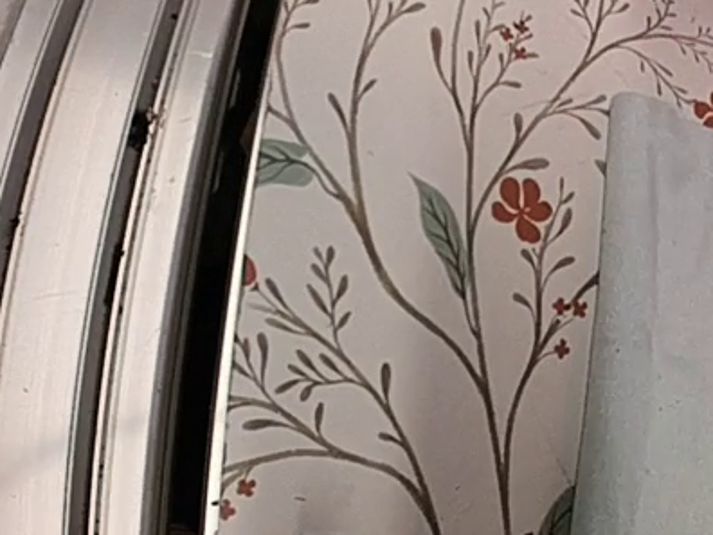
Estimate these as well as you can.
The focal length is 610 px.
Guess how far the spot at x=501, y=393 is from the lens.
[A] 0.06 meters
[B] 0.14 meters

[B]

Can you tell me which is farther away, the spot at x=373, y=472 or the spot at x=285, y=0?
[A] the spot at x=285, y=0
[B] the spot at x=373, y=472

[A]

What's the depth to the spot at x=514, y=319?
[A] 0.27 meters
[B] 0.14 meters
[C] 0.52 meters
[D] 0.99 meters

[B]

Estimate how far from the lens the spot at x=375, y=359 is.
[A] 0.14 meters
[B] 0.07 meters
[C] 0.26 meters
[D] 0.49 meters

[A]

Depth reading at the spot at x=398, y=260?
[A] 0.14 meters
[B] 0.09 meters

[A]

